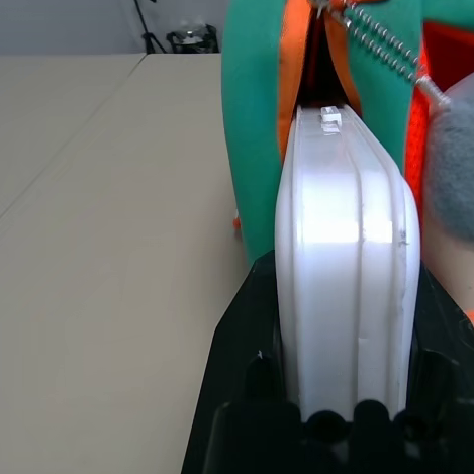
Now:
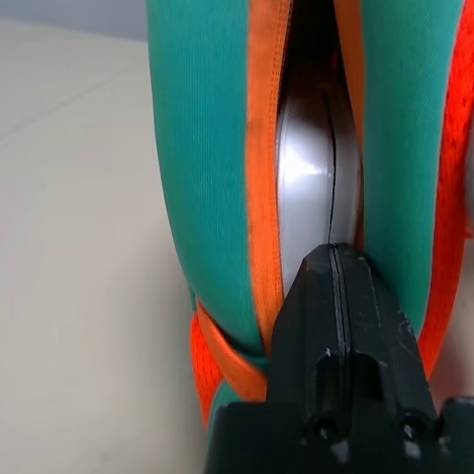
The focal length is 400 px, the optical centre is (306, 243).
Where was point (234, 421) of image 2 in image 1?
on the gripper
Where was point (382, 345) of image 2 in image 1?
on the gripper
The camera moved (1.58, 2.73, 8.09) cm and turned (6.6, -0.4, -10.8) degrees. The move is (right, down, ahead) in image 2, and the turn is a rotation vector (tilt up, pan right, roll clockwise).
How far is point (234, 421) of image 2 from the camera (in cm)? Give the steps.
Same point in image 1: it moves with the camera, so can't triangulate
Depth ~ 6.0 cm
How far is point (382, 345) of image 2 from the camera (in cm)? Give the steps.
Same point in image 1: it moves with the camera, so can't triangulate
Depth ~ 7.8 cm
